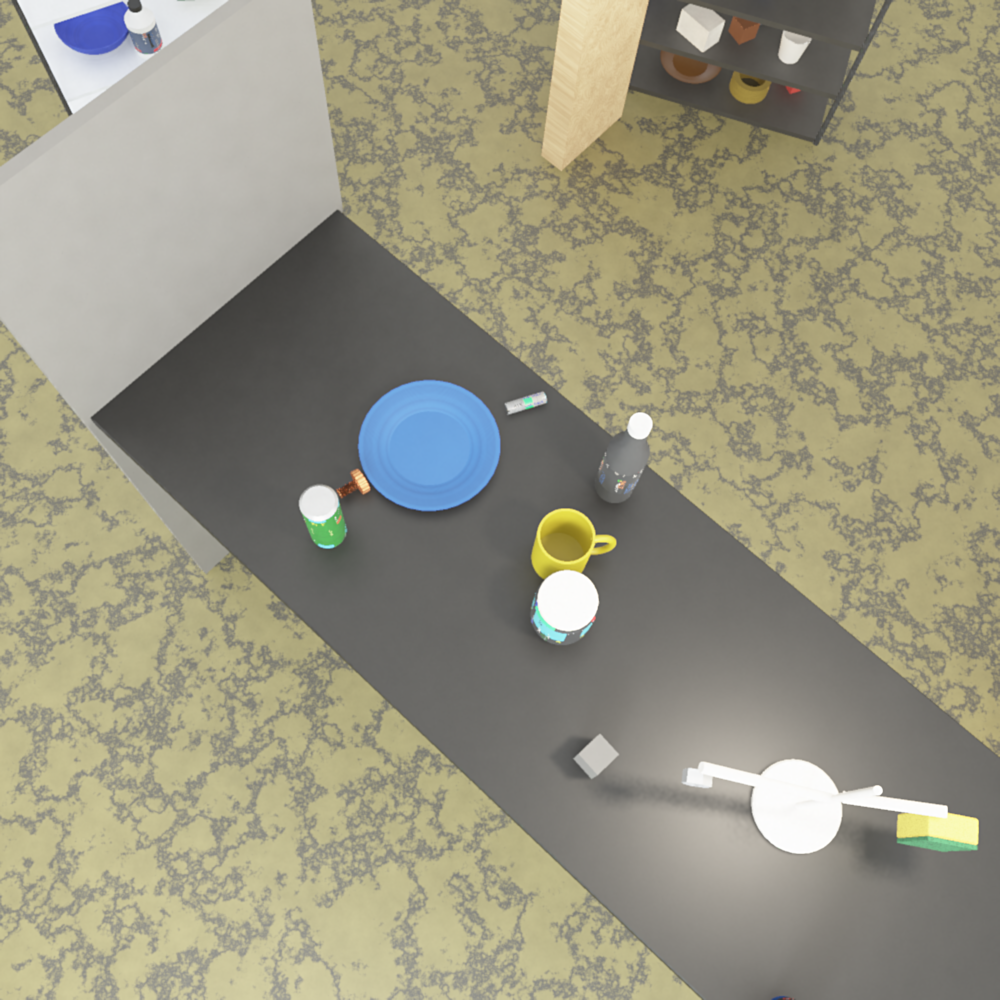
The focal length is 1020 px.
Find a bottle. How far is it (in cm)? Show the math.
Location: (624, 460)
Opposite edges: (607, 450), (644, 465)
Apparent span = sqrt((644 - 607)^2 + (465 - 450)^2) = 40 px
Physical span ≈ 5.6 cm
Depth = focal length * physical span / apparent span = 1020 * 5.6 / 40 = 142.8 cm
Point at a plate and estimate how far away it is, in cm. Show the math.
Location: (429, 445)
Opposite edges: (359, 445), (499, 445)
Apparent span = 499 - 359 = 140 px
Physical span ≈ 21.4 cm
Depth = focal length * physical span / apparent span = 1020 * 21.4 / 140 = 155.9 cm
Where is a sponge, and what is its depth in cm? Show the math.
Location: (938, 832)
Opposite edges: (897, 832), (977, 832)
Apparent span = 977 - 897 = 80 px
Physical span ≈ 9.9 cm
Depth = focal length * physical span / apparent span = 1020 * 9.9 / 80 = 126.2 cm
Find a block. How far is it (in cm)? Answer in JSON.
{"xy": [596, 756], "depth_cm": 137.9}
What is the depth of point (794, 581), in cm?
243.7
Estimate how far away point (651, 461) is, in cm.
252.5
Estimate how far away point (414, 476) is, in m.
1.56
